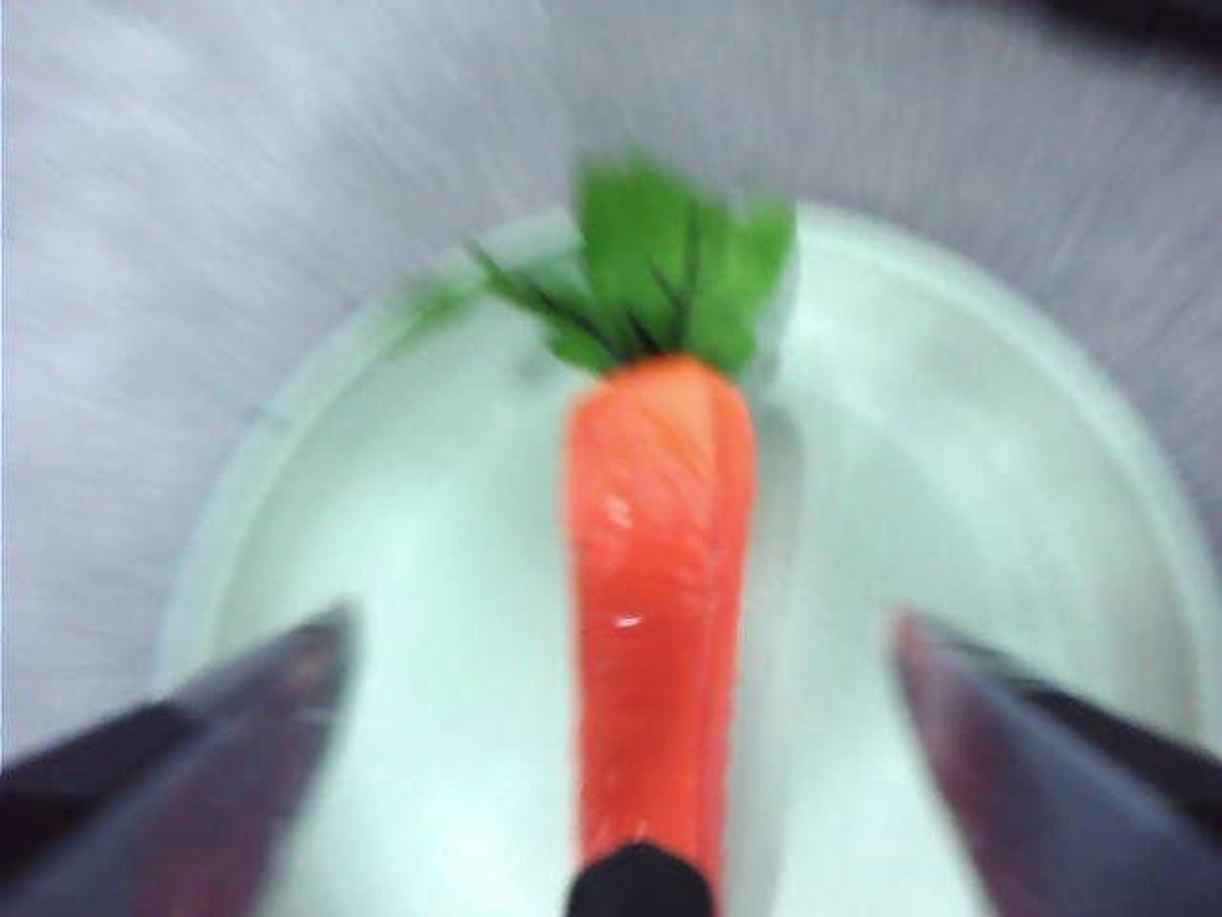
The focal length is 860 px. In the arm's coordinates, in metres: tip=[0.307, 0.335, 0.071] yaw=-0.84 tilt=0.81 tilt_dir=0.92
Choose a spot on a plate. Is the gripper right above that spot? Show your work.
Plate: at (957, 469)
Going straight down, the gripper lands at: (644, 646)
Gap right in the image ≈ 0.061 m
Gap up in the image ≈ 0.039 m
Image right, in the arm's axes = (cos(yaw), sin(yaw)) = (cos(-0.84), sin(-0.84)) = (0.667, -0.745)
Image up, in the arm's axes = (-sin(yaw), cos(yaw)) = (0.745, 0.667)
Move = gap right · image right + gap up · image up = 0.061 · (0.667, -0.745) + 0.039 · (0.745, 0.667) = (0.070, -0.019) m
Target = tip + move = (0.307, 0.335) + (0.070, -0.019) = (0.377, 0.316) m
Distance to move = √(0.070² + (-0.019)²) = 0.073 m
Lined up (within 0.02 m)? 0.073 ≥ 0.02, so no
